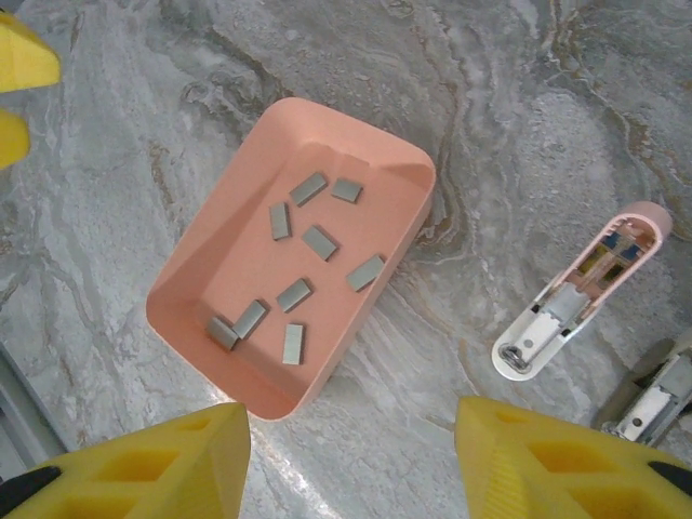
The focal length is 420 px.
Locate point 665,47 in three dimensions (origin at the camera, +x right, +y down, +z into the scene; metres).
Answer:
(0.199, -0.133, 0.262)

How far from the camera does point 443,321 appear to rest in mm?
260

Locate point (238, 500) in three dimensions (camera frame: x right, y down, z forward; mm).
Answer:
(-23, 50, 87)

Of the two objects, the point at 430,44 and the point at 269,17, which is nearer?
the point at 430,44

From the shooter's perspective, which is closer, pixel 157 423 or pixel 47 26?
pixel 157 423

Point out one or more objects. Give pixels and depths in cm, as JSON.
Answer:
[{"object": "staples", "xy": [319, 242], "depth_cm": 29.2}, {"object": "salmon-orange tray", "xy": [216, 233], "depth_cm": 30.0}, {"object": "stapler", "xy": [573, 297], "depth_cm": 22.2}]

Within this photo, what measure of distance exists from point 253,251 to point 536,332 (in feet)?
0.641

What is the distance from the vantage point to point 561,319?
0.223 meters

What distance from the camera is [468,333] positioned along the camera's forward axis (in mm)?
254

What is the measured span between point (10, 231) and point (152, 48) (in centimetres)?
22.2

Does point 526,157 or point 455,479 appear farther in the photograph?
point 526,157

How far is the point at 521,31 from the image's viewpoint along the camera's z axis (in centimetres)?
29.4

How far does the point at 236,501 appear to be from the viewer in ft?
0.280

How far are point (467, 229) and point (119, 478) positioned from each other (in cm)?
23.8

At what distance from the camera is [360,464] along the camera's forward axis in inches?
9.98

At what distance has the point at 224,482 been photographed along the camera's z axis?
7.8cm

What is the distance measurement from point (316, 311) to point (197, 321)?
93 mm

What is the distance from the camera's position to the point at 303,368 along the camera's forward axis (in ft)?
0.907
